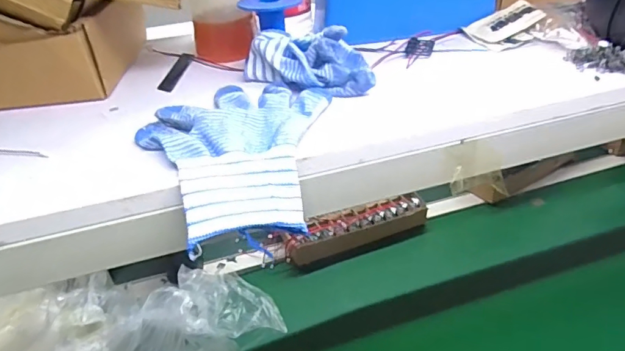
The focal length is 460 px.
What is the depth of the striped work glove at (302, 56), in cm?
40.9
